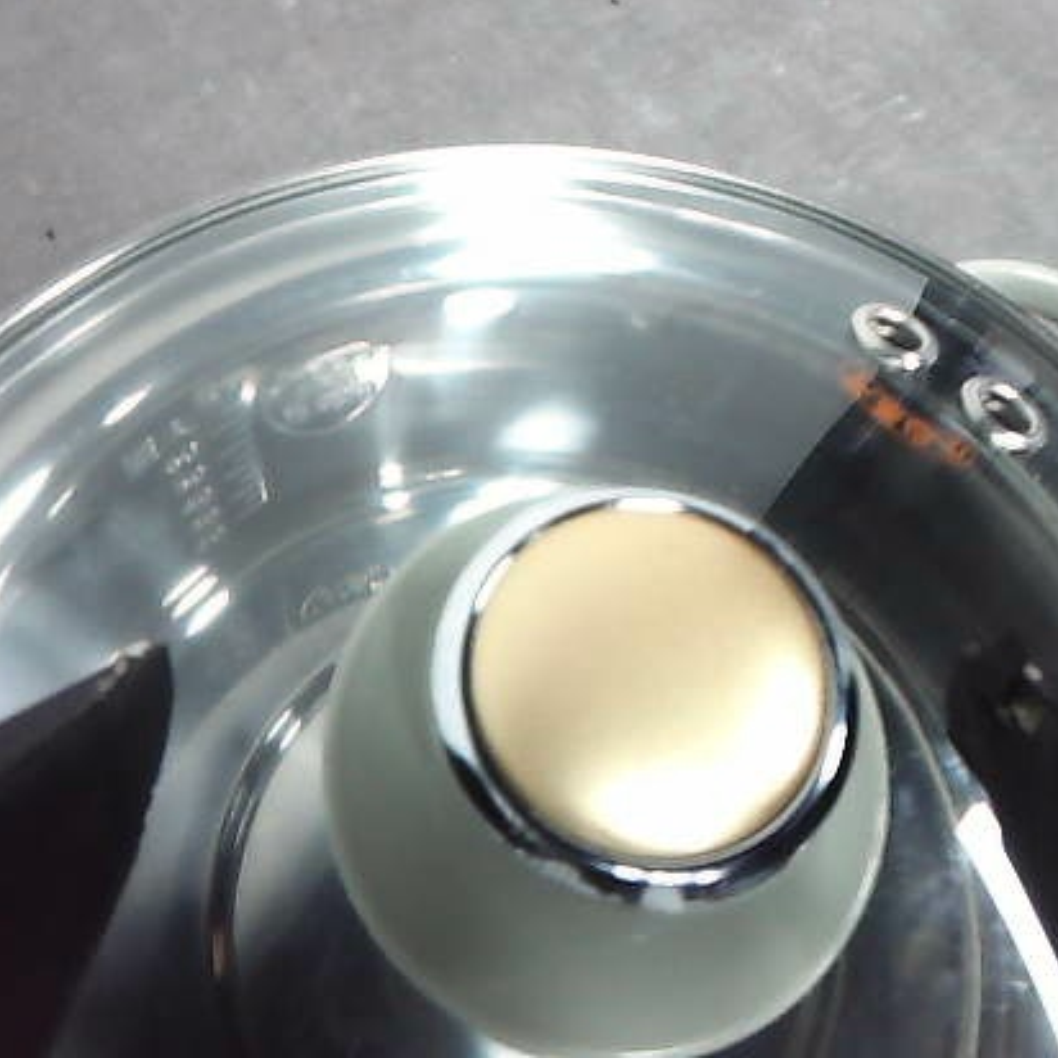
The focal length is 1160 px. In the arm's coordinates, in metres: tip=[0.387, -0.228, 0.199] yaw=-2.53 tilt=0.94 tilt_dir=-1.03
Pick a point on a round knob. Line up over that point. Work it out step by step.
Round knob: at (617, 787)
Going straight down, the gripper lands at: (567, 678)
Offset right in the picture ≈ 0.005 m
Offset up in the picture ≈ -0.013 m
Picture right, in the arm's axes = (cos(yaw), sin(yaw)) = (cos(-2.53), sin(-2.53)) = (-0.819, -0.574)
Picture up, in the arm's axes = (-sin(yaw), cos(yaw)) = (0.574, -0.819)
Move = offset right × picture right + offset up × picture up = 0.005 × (-0.819, -0.574) + (-0.013) × (0.574, -0.819) = (-0.012, 0.008) m
Target = tip + move = (0.387, -0.228) + (-0.012, 0.008) = (0.375, -0.220) m
Length of the move = √((-0.012)² + 0.008²) = 0.014 m
Lined up to begin with (within 0.02 m)? 0.014 < 0.02, so yes
